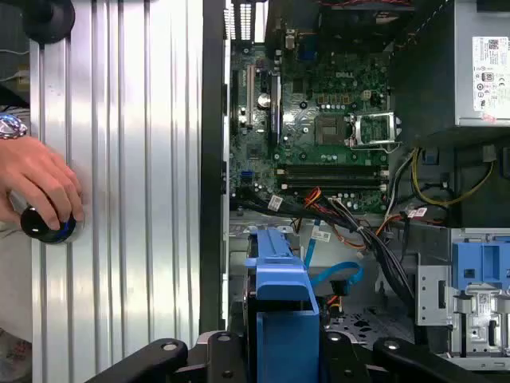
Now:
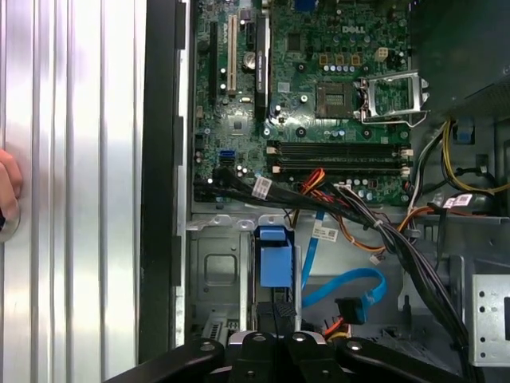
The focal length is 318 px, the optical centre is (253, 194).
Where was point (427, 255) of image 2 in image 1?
[396, 252]
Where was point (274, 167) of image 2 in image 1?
[283, 185]
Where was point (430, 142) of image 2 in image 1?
[404, 163]
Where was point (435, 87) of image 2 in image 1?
[406, 123]
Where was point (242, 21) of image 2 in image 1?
[258, 70]
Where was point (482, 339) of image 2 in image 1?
[423, 308]
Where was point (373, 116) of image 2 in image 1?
[359, 144]
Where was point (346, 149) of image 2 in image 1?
[337, 170]
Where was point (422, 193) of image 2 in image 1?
[397, 203]
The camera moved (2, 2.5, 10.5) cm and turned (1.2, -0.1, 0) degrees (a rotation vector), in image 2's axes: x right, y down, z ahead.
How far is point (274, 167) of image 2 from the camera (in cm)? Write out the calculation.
Match in image 1: (283, 185)
Lens distortion: small
With the camera's turn undone = (283, 185) rotated by (-1.2, 0.1, 0) degrees = (284, 192)
Parallax in y = 192 − 167 = 25 px
Pixels from centre = 192 − 194 = -2 px
Depth = (focal length × move down − pixels from centre × move ahead) ÷ parallax = (318 × 2.5 − (-2) × 10.5) ÷ 25 = (795 − (-21)) ÷ 25 = 816 ÷ 25 = 32.6 cm
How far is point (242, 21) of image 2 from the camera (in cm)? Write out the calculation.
Match in image 1: (258, 70)
Lens distortion: small
With the camera's turn undone = (258, 70) rotated by (-1.2, 0.1, 0) degrees = (259, 78)
Parallax in y = 78 − 21 = 57 px
Pixels from centre = 78 − 194 = -116 px
Depth = (focal length × move down − pixels from centre × move ahead) ÷ parallax = (318 × 2.5 − (-116) × 10.5) ÷ 57 = (795 − (-1218)) ÷ 57 = 2013 ÷ 57 = 35.3 cm
